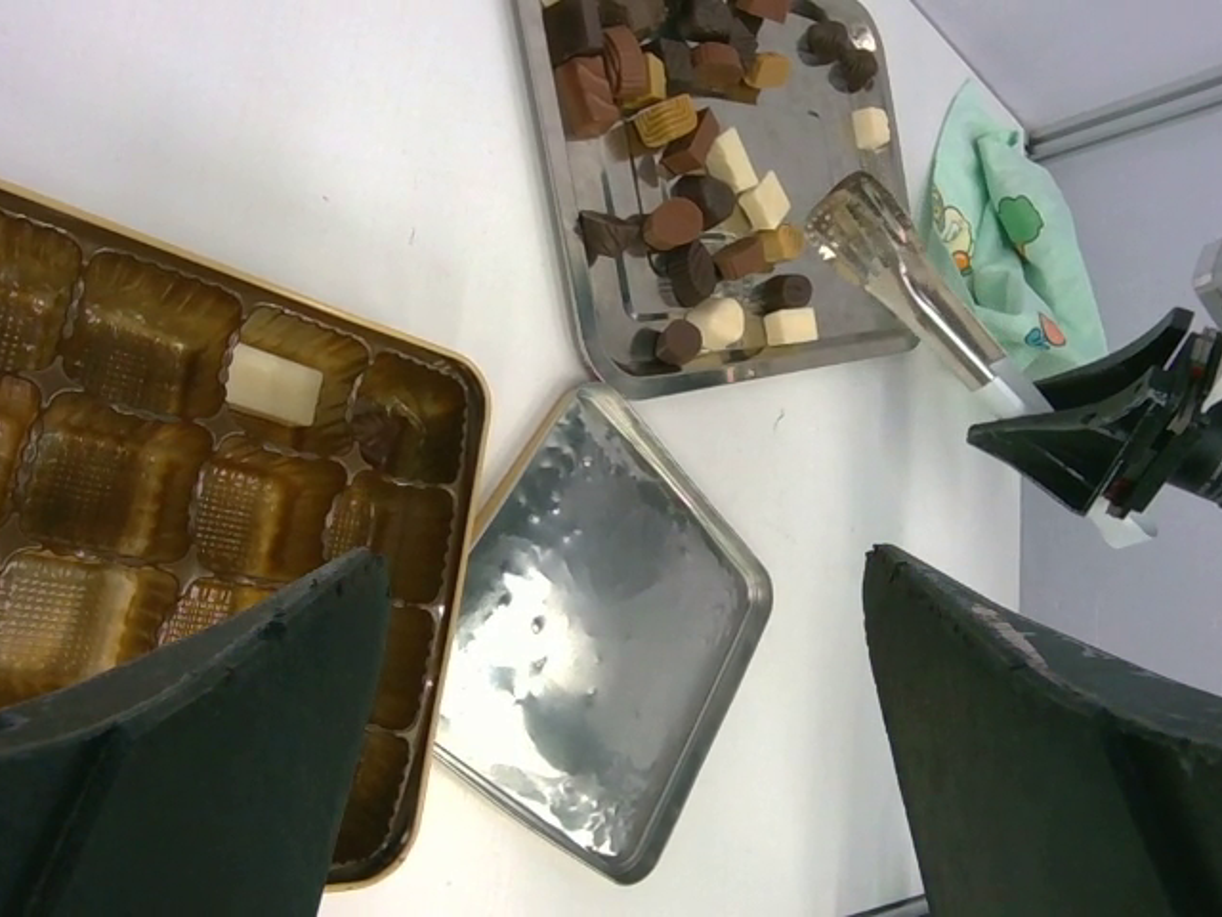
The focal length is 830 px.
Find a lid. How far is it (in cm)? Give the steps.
Pixel: (617, 587)
Edge pixels: (512, 812), (673, 463)
Size in the image = sqrt((673 - 512)^2 + (812 - 463)^2) = 384 px
Physical size: about 18.8 cm
Depth = focal length * physical size / size in the image = 830 * 18.8 / 384 = 40.6 cm
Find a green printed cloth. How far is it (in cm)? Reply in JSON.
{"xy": [999, 224], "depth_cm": 72.6}
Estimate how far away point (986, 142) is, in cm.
72.1
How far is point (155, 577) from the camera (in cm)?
26.6
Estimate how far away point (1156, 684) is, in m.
0.086
